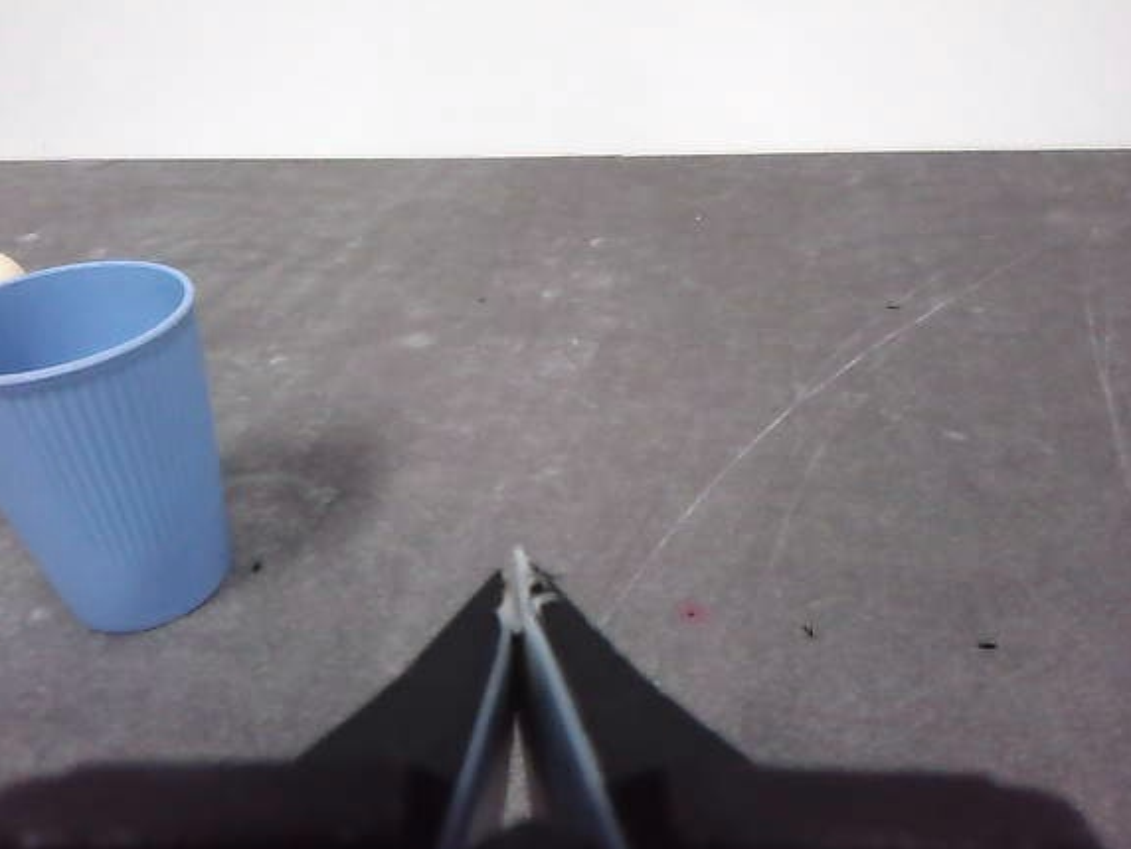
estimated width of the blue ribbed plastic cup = 7.1 cm.
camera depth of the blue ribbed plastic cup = 24.4 cm.
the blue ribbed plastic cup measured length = 12.2 cm.
